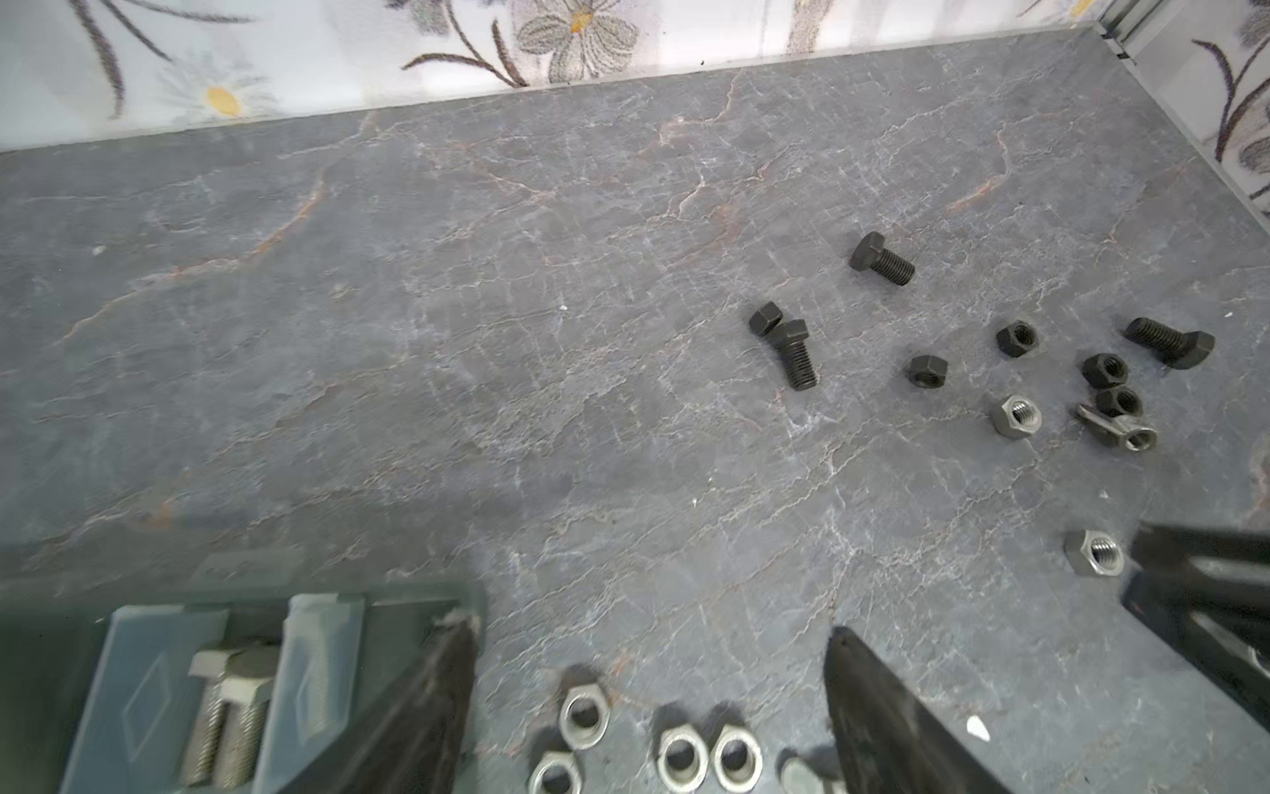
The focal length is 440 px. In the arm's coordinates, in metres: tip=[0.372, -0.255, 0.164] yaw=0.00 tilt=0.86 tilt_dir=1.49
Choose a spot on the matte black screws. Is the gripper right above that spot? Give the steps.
Matte black screws: at (882, 259)
Going straight down, the gripper lands at: (619, 612)
Offset right in the image ≈ 0.181 m
Offset up in the image ≈ 0.210 m
Image right, in the arm's axes = (cos(yaw), sin(yaw)) = (cos(0.00), sin(0.00)) = (1.000, 0.000)
Image up, in the arm's axes = (-sin(yaw), cos(yaw)) = (0.000, 1.000)
Move = offset right * image right + offset up * image up = 0.181 * (1.000, 0.000) + 0.210 * (0.000, 1.000) = (0.181, 0.210) m
Goal = tip + move = (0.372, -0.255) + (0.181, 0.210) = (0.553, -0.045) m
Length of the move = sqrt(0.181^2 + 0.210^2) = 0.277 m
Lined up (within 0.02 m)? 0.277 >= 0.02, so no
